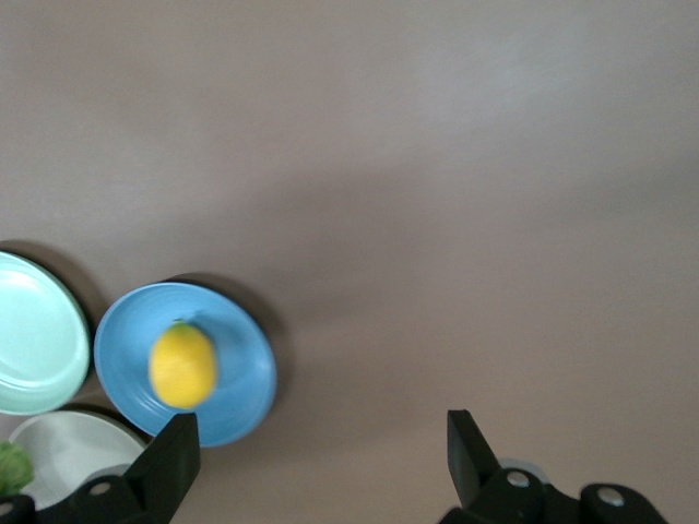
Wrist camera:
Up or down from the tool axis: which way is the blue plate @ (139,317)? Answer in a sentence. You'd move down.
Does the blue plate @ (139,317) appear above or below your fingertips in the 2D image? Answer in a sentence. In the 2D image, the blue plate @ (139,317) is above the fingertips.
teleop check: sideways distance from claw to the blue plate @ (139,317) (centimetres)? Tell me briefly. 21.4 cm left, more or less.
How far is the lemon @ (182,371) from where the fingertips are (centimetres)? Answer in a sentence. It measures 29.7 cm.
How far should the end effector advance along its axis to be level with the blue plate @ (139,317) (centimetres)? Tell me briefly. 28.5 cm.
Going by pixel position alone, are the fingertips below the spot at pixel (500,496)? No.
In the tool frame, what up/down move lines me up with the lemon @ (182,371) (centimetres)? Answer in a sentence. The gripper should go 7.5 cm down.
